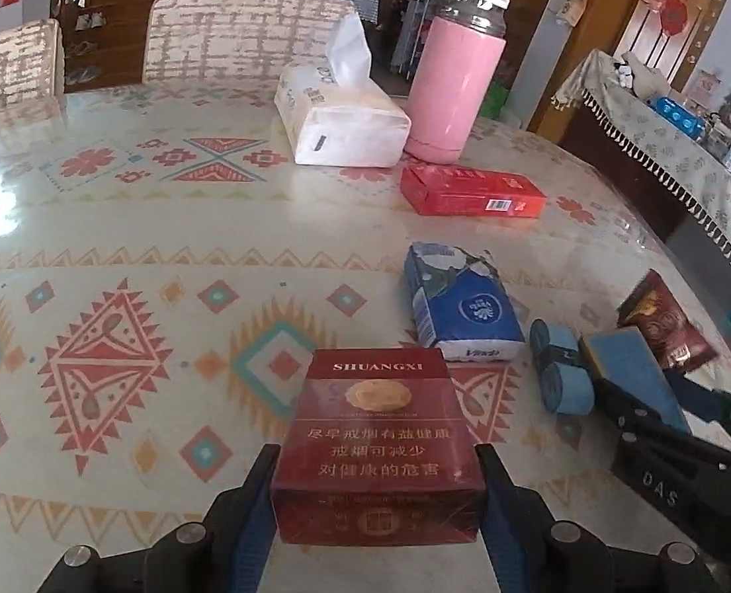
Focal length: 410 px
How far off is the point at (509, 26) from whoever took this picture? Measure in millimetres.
2899 mm
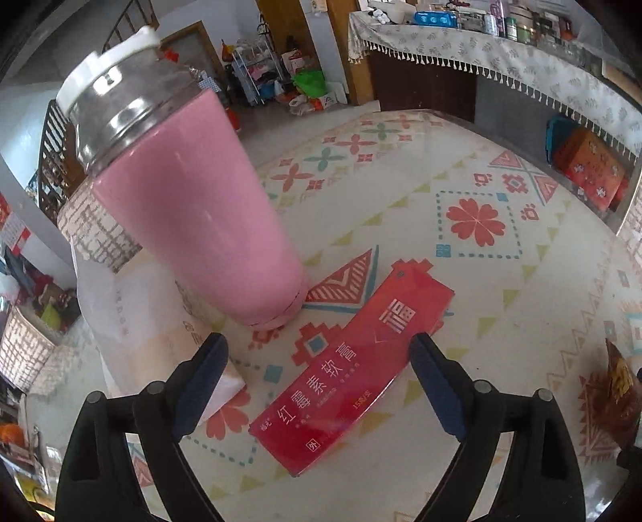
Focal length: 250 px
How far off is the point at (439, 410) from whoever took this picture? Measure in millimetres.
73 mm
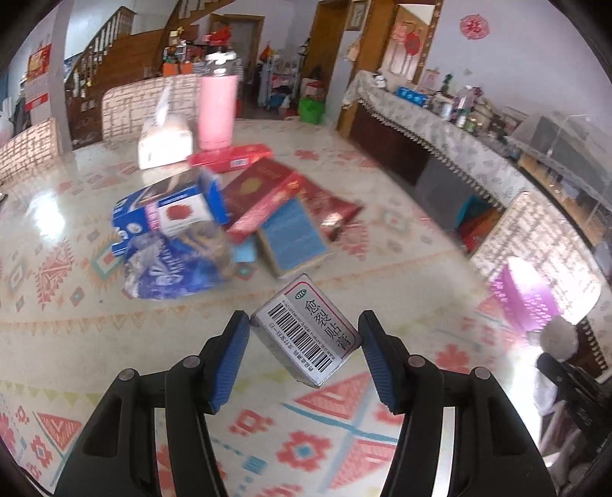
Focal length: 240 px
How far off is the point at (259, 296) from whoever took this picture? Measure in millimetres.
206 mm
